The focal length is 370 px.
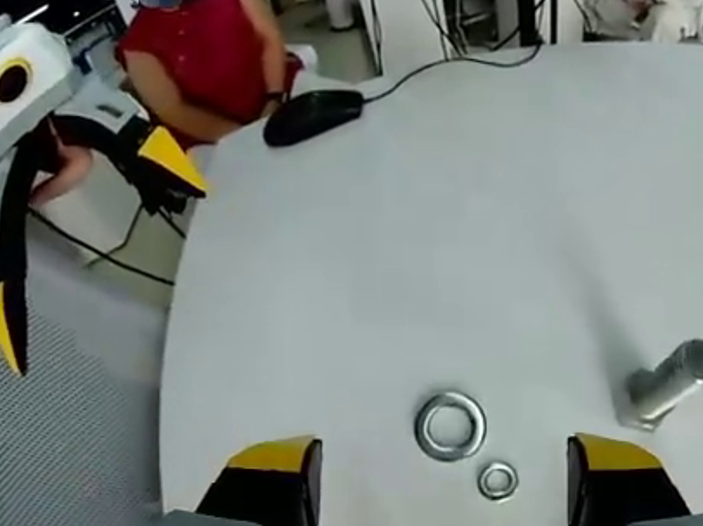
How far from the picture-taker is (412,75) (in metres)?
0.396

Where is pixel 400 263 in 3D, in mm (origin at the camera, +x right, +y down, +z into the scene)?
(31, 1, 234)

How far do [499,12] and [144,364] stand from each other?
2.788 meters

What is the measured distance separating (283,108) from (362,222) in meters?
0.197

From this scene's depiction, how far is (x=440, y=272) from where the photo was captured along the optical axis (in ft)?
0.723

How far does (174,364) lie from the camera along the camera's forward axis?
0.835 ft

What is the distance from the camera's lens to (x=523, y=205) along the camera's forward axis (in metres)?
0.230

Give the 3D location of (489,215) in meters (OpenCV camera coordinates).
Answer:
(0.092, -0.033, 0.234)

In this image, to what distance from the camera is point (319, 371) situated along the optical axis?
0.209 metres

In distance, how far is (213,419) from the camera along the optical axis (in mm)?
215

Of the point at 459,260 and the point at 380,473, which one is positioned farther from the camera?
the point at 459,260

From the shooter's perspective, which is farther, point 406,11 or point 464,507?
point 406,11

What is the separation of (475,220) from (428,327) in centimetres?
8.4

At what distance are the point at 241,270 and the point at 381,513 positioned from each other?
0.202m

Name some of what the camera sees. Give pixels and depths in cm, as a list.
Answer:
- large washer [449,424]: 16.6 cm
- upright steel bolt [667,381]: 9.2 cm
- black mouse [314,118]: 35.6 cm

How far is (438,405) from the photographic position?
0.173 meters

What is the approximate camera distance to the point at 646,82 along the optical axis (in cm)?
27.8

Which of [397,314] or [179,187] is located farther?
[397,314]
